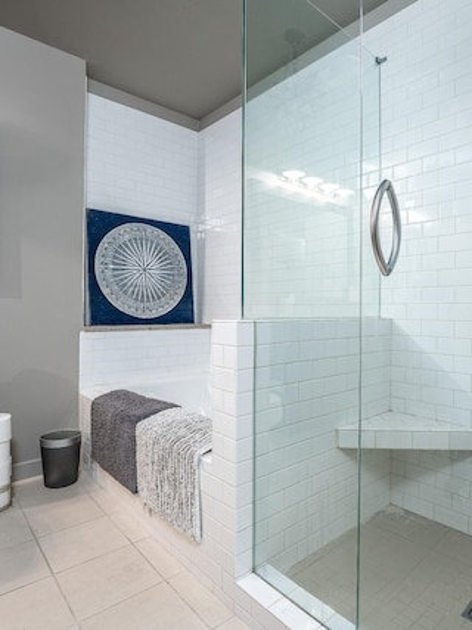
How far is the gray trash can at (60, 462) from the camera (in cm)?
233.2
